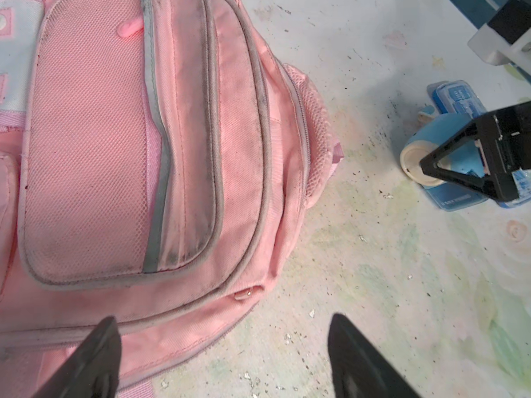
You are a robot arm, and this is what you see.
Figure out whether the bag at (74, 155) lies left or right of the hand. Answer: left
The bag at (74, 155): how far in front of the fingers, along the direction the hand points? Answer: ~14.7 centimeters
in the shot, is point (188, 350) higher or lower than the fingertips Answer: lower
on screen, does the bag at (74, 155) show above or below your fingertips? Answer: above
